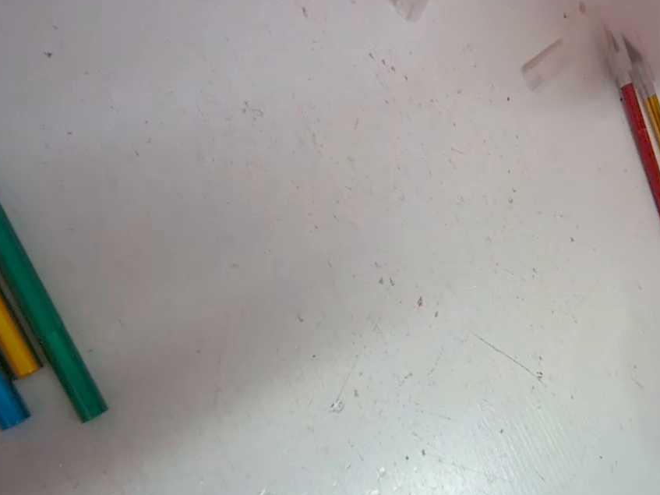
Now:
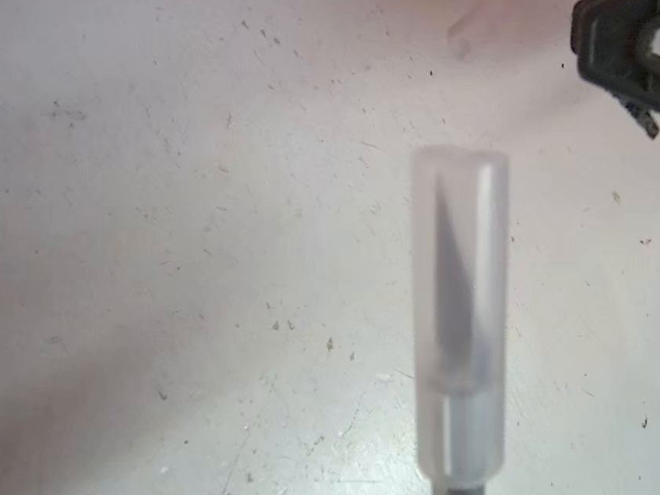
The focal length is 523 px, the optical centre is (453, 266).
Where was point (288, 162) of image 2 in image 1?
[396, 158]
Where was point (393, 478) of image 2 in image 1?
[464, 418]
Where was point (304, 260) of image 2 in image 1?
[404, 234]
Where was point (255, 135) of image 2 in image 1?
[374, 136]
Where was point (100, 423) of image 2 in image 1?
[258, 330]
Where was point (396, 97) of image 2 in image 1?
[479, 116]
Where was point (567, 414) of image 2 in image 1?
[617, 398]
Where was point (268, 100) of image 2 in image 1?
[384, 111]
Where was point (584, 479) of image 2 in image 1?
[632, 460]
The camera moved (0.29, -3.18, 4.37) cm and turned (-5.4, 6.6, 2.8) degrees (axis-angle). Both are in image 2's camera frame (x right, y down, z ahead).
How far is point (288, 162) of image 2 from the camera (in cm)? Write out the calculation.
Match in image 1: (396, 158)
Lens distortion: small, but non-square pixels can throw off triangulation
Depth by eye ≈ 18.5 cm
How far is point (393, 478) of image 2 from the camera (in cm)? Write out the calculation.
Match in image 1: (464, 418)
Lens distortion: small, but non-square pixels can throw off triangulation
Depth by eye ≈ 19.5 cm
